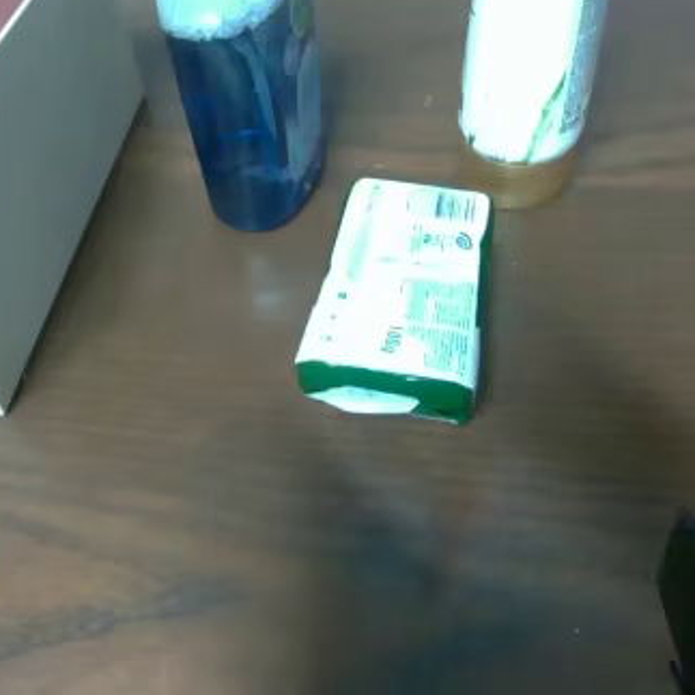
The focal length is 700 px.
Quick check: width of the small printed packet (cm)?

5.3 centimeters

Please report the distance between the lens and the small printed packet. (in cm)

22.9 centimeters

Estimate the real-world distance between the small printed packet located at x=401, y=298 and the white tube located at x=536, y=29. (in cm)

9.9 centimeters

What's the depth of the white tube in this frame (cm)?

22.8 centimeters

